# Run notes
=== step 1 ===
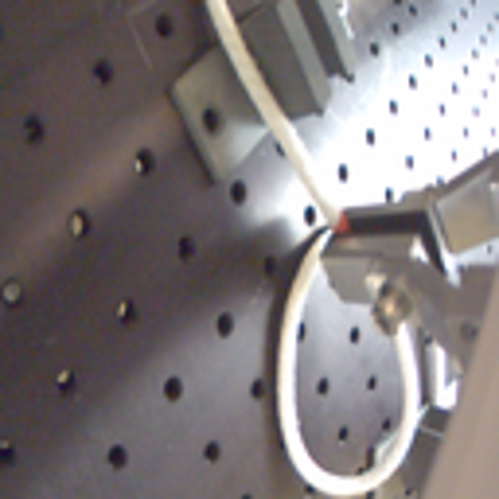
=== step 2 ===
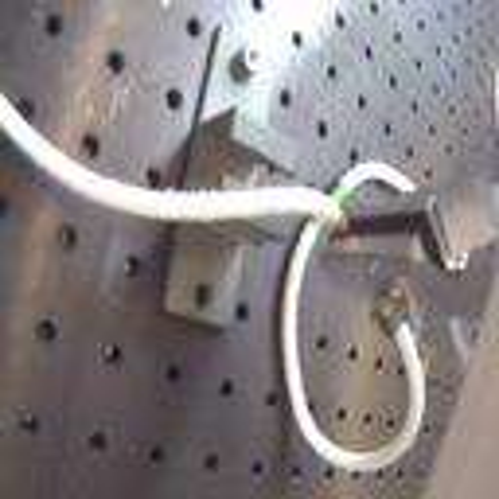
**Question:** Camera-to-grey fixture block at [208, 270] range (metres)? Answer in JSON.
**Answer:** {"estimate_m": 0.153}

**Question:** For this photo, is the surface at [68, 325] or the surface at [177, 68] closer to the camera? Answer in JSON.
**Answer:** {"estimate": "surface at [68, 325]"}

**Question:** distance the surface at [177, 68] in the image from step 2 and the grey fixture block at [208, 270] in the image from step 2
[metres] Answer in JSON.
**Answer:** {"estimate_m": 0.059}

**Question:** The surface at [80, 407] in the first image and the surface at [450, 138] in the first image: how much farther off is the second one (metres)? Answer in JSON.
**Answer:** {"estimate_m": 0.118}

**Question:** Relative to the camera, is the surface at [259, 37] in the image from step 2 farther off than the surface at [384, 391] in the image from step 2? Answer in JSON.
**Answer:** {"estimate": false}

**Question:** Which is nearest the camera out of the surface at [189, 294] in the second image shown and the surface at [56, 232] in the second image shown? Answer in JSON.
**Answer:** {"estimate": "surface at [56, 232] in the second image shown"}

